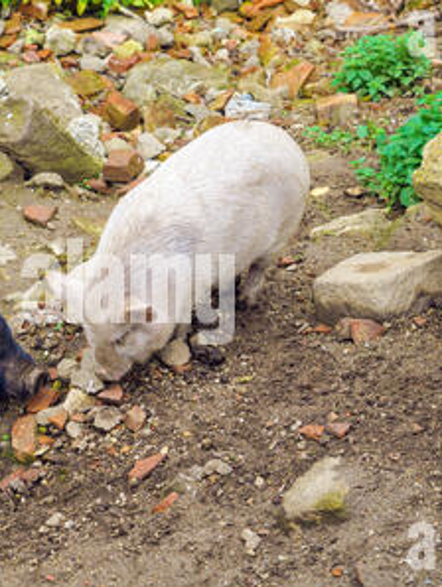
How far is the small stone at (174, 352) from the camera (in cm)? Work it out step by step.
Endpoints: (163, 364), (186, 341)
Real size ~ 20.4 cm
Size in the image = sqrt((186 - 163)**2 + (364 - 341)**2) = 33 px
Focal length ~ 910 px
Distance from the camera = focal length * real size / size in the image = 910 * 20.4 / 33 = 562.5 cm
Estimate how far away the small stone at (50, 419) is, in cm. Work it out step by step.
Endpoints: (35, 417), (69, 417)
Real size ~ 20.1 cm
Size in the image = 69 - 35 = 34 px
Distance from the camera = focal length * real size / size in the image = 910 * 20.1 / 34 = 538.0 cm
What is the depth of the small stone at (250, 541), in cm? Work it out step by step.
Endpoints: (250, 529), (250, 555)
Real size ~ 12.7 cm
Size in the image = 555 - 529 = 26 px
Distance from the camera = focal length * real size / size in the image = 910 * 12.7 / 26 = 444.5 cm
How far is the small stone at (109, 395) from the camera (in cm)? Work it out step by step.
Endpoints: (96, 395), (125, 395)
Real size ~ 17.0 cm
Size in the image = 125 - 96 = 29 px
Distance from the camera = focal length * real size / size in the image = 910 * 17.0 / 29 = 533.4 cm
